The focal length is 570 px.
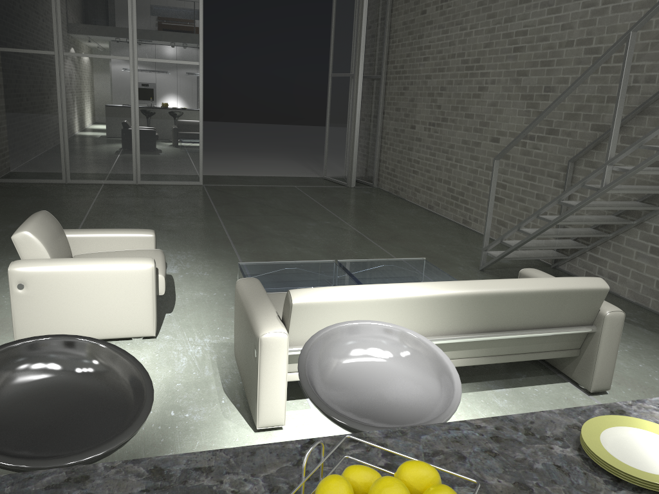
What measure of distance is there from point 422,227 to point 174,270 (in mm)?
3599

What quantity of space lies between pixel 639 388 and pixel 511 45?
15.0ft

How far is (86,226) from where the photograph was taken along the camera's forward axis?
259 inches

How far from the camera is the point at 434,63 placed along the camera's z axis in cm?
853

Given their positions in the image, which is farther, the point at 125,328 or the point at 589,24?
the point at 589,24

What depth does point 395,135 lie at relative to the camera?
9987 millimetres

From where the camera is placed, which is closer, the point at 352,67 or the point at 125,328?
the point at 125,328

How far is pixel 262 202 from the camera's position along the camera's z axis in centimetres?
861

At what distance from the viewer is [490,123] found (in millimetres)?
7133

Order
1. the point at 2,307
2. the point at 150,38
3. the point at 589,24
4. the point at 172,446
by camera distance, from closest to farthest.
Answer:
the point at 172,446, the point at 2,307, the point at 589,24, the point at 150,38

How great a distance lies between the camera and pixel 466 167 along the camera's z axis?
7.70 meters

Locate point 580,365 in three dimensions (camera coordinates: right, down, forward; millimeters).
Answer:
(1482, 698, 3375)

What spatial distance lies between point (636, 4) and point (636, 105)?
0.87 meters

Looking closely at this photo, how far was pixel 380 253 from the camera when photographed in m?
6.17

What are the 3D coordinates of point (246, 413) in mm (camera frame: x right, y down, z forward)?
(-425, 857, 2930)

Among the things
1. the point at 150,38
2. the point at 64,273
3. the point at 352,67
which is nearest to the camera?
the point at 64,273

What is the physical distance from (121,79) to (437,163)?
16.9ft

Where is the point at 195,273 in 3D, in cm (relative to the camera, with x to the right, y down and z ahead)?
(-120, 23, 513)

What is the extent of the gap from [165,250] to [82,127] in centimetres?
449

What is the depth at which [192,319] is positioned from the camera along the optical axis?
13.4 ft

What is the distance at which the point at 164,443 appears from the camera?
265 centimetres

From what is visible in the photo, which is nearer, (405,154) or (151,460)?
(151,460)

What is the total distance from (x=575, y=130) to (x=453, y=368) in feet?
15.8
